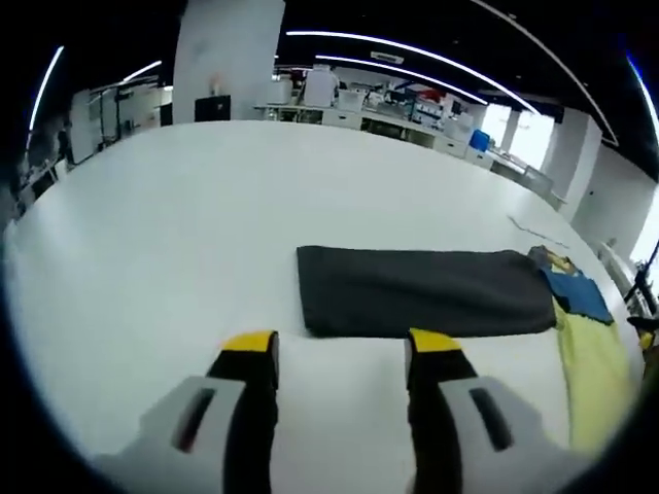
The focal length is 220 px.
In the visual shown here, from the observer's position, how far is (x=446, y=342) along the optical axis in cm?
9.2

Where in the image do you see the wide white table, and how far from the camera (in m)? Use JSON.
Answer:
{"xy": [185, 226], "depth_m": 0.200}

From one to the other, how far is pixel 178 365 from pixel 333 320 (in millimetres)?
114

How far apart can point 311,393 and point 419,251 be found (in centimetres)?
17.8

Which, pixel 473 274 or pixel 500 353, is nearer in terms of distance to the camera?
pixel 500 353

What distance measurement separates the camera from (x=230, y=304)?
142 millimetres

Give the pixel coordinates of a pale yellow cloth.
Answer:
(592, 365)

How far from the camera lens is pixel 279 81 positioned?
5.814 ft

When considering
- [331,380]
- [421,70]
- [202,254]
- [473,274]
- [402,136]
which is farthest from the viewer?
[421,70]

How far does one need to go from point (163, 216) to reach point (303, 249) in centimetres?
19.5

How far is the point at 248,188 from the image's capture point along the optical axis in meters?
0.287

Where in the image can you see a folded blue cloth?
[580,293]

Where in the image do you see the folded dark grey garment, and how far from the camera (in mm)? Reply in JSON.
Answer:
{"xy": [422, 291], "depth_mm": 176}

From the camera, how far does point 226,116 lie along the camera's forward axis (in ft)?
5.563

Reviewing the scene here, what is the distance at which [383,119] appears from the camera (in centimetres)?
205.4

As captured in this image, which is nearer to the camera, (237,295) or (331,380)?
(331,380)

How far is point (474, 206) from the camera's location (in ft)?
1.261

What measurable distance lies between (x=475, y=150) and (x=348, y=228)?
2506 millimetres

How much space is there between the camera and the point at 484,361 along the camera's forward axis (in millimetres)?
125

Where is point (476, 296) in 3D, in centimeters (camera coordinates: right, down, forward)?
(13.4, 5.5, 17.8)

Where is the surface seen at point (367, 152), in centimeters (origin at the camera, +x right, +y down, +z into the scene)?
(7.4, -23.5, 54.2)
